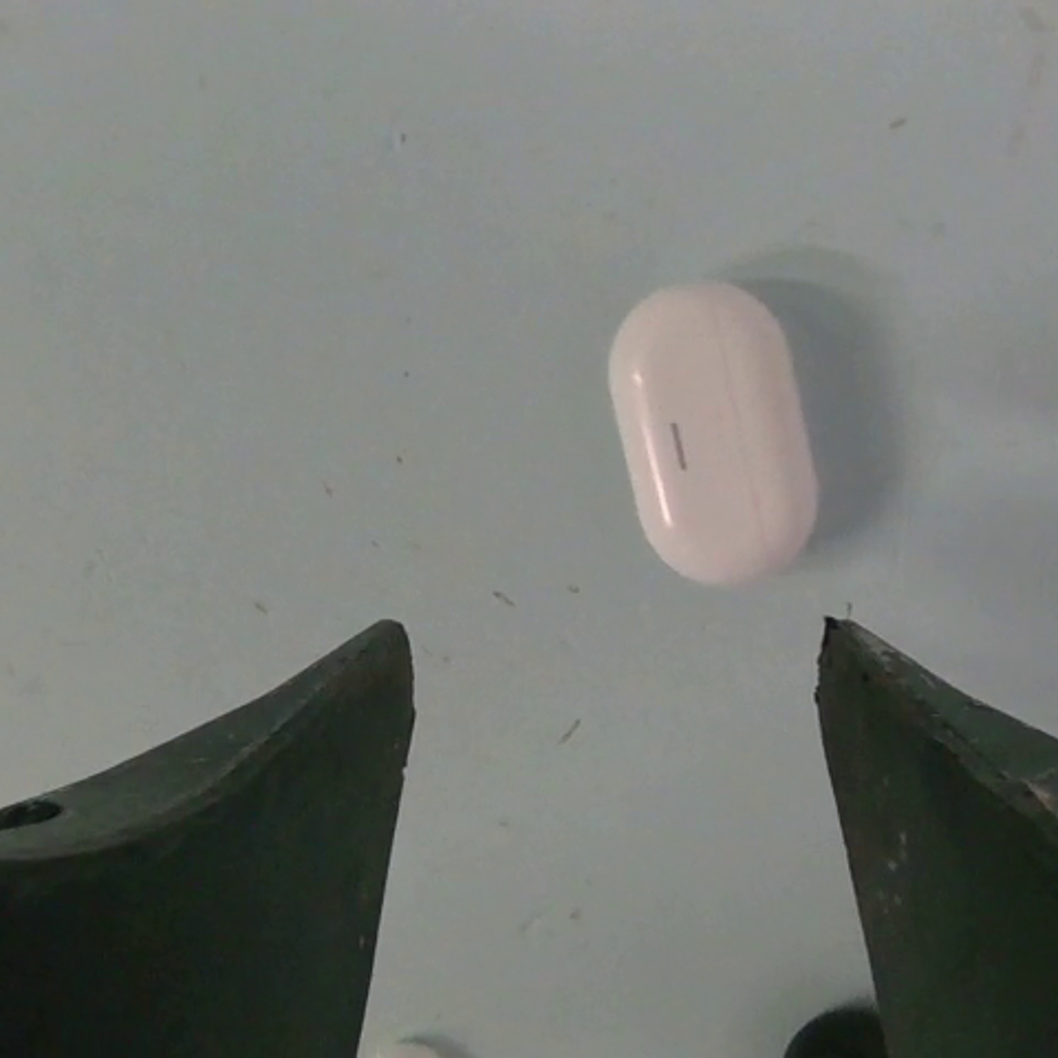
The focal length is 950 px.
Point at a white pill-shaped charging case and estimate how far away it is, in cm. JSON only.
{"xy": [702, 375], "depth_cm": 20.4}
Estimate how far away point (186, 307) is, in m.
0.23
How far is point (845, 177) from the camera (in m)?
0.21
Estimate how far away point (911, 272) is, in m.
0.21
